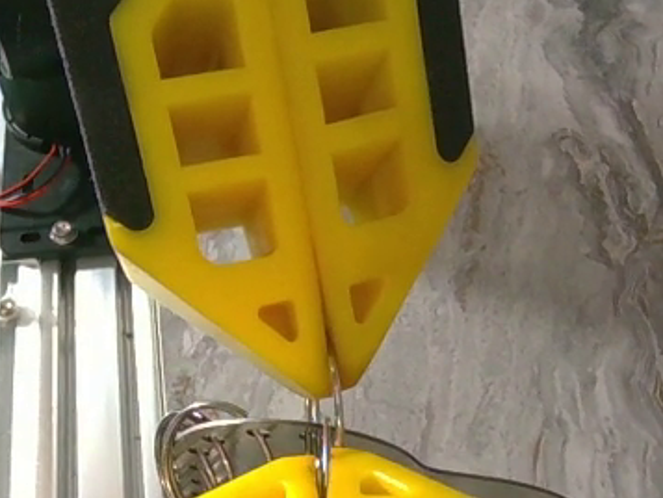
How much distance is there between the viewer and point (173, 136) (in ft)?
0.30

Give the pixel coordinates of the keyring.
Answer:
[331, 424]

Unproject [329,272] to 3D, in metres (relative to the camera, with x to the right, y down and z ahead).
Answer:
(0.000, 0.003, 0.096)

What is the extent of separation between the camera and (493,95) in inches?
19.55

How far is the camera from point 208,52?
96 millimetres

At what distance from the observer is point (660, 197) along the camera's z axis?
1.529 ft

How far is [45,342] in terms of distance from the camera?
0.37 metres

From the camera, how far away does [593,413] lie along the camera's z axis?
0.39 meters

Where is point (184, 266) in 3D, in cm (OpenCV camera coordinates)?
(-1.8, 0.2, 9.1)

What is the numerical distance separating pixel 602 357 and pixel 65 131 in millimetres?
325

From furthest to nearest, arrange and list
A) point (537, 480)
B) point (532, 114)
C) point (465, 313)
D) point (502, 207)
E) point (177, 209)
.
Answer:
1. point (532, 114)
2. point (502, 207)
3. point (465, 313)
4. point (537, 480)
5. point (177, 209)

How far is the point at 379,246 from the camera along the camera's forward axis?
3.85 inches

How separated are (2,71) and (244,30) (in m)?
0.30

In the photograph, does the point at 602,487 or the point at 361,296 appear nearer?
the point at 361,296

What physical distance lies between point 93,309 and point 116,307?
0.01 metres

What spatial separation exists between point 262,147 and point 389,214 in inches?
0.81

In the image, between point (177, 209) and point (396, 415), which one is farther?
point (396, 415)

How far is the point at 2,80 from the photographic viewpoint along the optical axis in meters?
0.38
